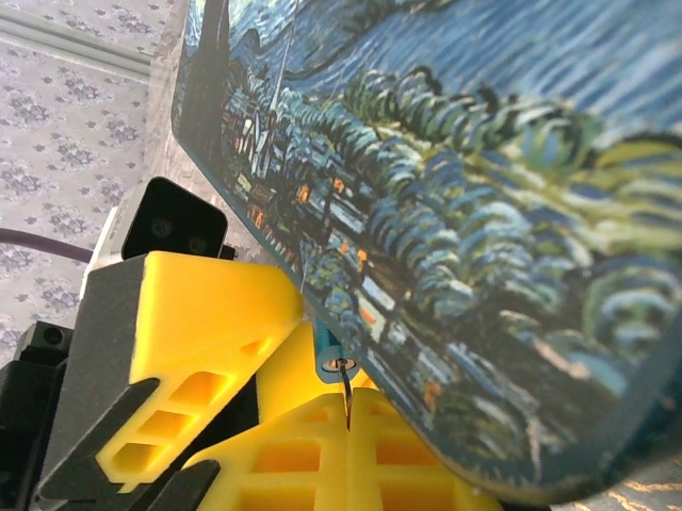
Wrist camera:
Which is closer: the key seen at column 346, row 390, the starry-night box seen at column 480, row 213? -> The starry-night box.
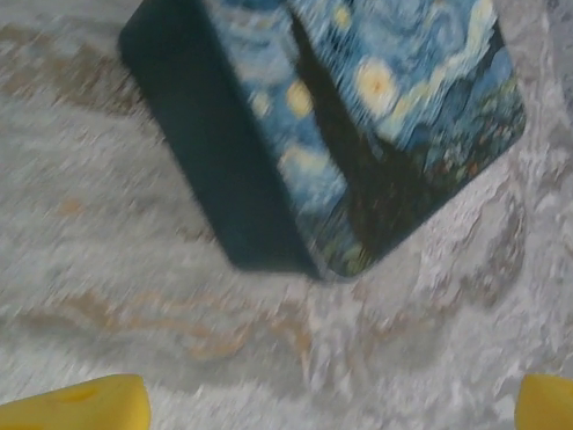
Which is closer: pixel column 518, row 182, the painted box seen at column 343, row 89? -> The painted box seen at column 343, row 89.
